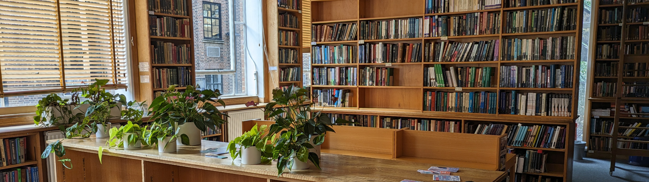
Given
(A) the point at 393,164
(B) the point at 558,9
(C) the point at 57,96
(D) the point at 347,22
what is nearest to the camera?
(A) the point at 393,164

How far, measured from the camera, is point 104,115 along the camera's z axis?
3012mm

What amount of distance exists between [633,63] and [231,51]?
18.7ft

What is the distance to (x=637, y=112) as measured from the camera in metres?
5.89

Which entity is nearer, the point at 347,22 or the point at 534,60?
the point at 534,60

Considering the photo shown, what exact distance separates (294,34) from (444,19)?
2686 millimetres

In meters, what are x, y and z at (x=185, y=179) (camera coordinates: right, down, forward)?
(-0.91, 0.58, 2.77)

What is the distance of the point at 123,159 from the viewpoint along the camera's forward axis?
2836 millimetres

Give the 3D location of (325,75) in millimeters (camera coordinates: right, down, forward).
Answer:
(13, -202, 5473)

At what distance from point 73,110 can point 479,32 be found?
154 inches

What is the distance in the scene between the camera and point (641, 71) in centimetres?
586

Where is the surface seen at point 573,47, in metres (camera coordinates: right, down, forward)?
(2.37, -0.41, 4.03)

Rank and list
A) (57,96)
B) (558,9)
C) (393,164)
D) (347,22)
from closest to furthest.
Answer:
(393,164)
(57,96)
(558,9)
(347,22)

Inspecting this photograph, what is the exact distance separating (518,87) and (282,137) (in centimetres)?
320

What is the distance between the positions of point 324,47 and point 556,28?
2616 mm

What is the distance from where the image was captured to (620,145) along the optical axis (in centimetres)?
601

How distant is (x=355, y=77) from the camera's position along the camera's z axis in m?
5.25

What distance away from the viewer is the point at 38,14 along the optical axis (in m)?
3.91

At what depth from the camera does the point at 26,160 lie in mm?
3672

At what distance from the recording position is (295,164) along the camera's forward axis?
6.52 ft

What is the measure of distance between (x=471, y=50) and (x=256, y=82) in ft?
10.7

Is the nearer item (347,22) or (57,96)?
(57,96)

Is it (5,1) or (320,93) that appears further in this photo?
(320,93)
